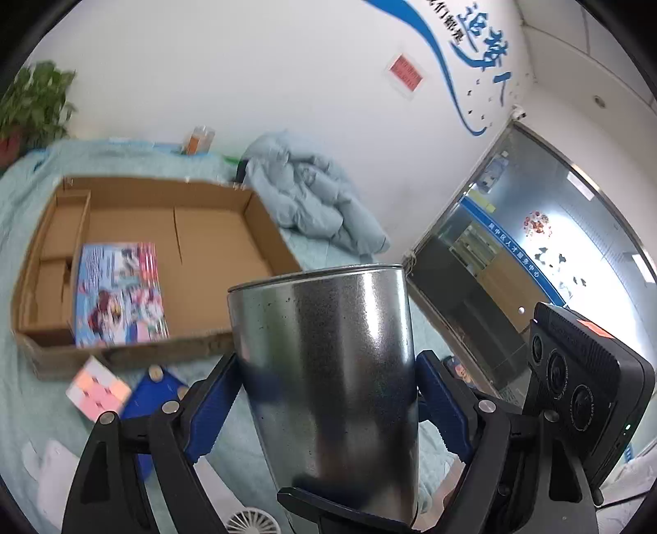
Out of pixel x=534, y=239 and pixel x=259, y=350, the one further from the camera is pixel x=534, y=239.
Pixel x=311, y=399 appears at a camera distance of 3 inches.
As for pixel x=227, y=266 and pixel x=444, y=387, the farther away is pixel x=227, y=266.
Checking pixel x=190, y=438 against pixel x=256, y=273, the farther from the camera turns out to be pixel x=256, y=273.
